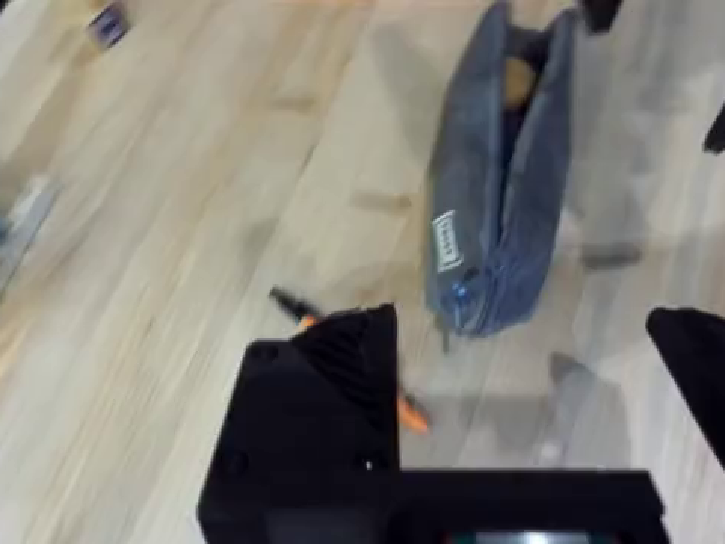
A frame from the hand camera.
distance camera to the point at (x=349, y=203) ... 0.418 m
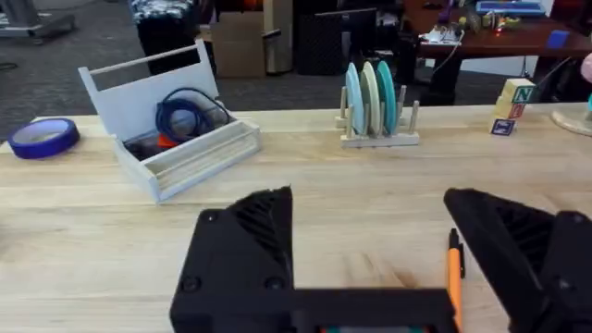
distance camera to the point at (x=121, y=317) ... 0.316 m
